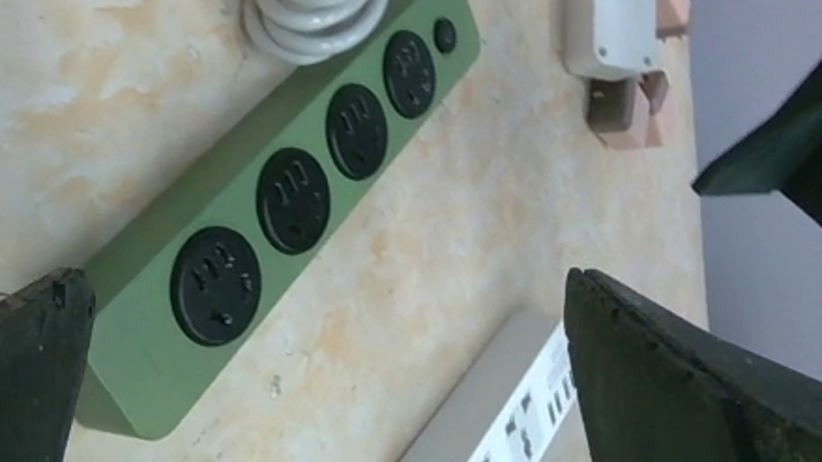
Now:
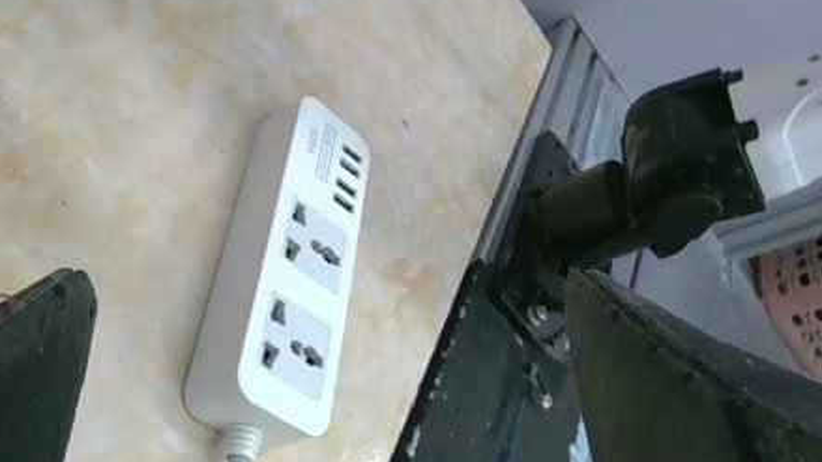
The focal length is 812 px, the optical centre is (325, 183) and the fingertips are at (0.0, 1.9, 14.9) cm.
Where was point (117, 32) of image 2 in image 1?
[471, 186]
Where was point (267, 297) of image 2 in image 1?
[483, 452]
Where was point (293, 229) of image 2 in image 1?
[518, 410]
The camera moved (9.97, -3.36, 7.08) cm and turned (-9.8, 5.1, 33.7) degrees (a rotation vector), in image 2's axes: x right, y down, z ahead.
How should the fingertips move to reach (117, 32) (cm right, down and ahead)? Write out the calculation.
Match in image 1: (471, 186)
Lens distortion: small
Corrected for the turn = (471, 186) rotated by (9.8, -5.1, -33.7) degrees = (340, -8)
Shift in x = 340 - 117 = 223 px
Pixels from centre = 340 - 325 = 15 px
Depth = (focal length × move right - pixels from centre × move ahead) / shift = (812 × 9.97 - 15 × 7.08) / 223 = (8095.64 - 106.2) / 223 = 7989.44 / 223 = 35.8 cm
Right of the camera = (x - centre x) × depth / focal length = (117 - 325) × 35.8 / 812 = -9.2 cm
Down from the camera = (y - centre y) × depth / focal length = (32 - 183) × 35.8 / 812 = -6.7 cm
Offset = (right, down, depth) - fingertips = (-9.2, -6.7, 35.8) - (0.0, 1.9, 14.9) = (-9.2, -8.6, 20.9) cm
Is that point where the fingertips would close? no
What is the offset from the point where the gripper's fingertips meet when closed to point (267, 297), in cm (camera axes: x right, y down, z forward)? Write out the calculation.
Match in image 1: (483, 452)
Lens distortion: small
Corrected for the turn = (483, 452) rotated by (9.8, -5.1, -33.7) degrees = (487, 204)
Shift in x = 487 - 267 = 220 px
Pixels from centre = 487 - 325 = 162 px
Depth = (focal length × move right - pixels from centre × move ahead) / shift = (812 × 9.97 - 162 × 7.08) / 220 = (8095.64 - 1146.96) / 220 = 6948.68 / 220 = 31.6 cm
Right of the camera = (x - centre x) × depth / focal length = (267 - 325) × 31.6 / 812 = -2.3 cm
Down from the camera = (y - centre y) × depth / focal length = (297 - 183) × 31.6 / 812 = 4.4 cm
Offset = (right, down, depth) - fingertips = (-2.3, 4.4, 31.6) - (0.0, 1.9, 14.9) = (-2.3, 2.5, 16.7) cm
Is that point where the fingertips would close? no
